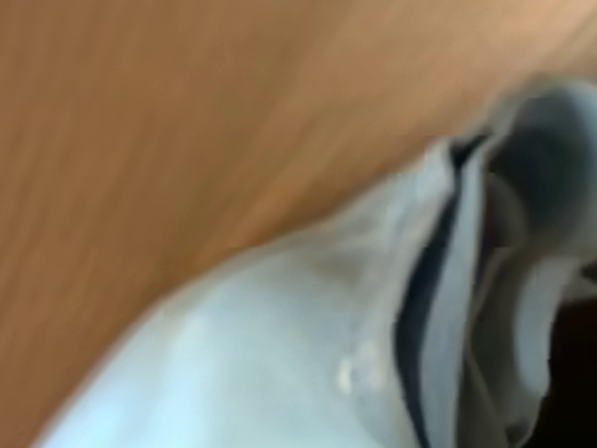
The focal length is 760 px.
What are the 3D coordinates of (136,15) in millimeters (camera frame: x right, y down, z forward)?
(-47, -62, 239)

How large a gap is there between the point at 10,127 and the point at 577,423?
210 millimetres

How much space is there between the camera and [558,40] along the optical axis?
17.2 centimetres

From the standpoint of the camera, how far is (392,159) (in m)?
0.205

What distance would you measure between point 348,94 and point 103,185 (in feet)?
0.324

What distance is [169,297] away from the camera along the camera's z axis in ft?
0.863

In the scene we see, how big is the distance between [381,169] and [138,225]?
0.093 metres

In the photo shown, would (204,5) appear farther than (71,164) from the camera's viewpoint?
No

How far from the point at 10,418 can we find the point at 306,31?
8.39 inches

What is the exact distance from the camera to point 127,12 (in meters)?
0.240

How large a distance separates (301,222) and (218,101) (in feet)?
0.142

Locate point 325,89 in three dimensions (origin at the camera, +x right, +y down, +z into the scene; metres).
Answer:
(0.008, -0.037, 0.211)

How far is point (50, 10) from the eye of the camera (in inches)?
10.08

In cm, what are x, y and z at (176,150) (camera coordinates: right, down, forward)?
(-3.6, -2.3, 24.6)

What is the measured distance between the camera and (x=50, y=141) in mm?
274

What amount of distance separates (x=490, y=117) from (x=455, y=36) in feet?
0.073

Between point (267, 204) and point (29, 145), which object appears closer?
point (267, 204)

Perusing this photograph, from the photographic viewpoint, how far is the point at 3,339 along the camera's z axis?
319 mm

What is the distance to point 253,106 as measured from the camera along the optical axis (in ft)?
0.739

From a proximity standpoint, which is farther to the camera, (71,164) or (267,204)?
(71,164)

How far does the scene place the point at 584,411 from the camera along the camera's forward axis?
0.195 m
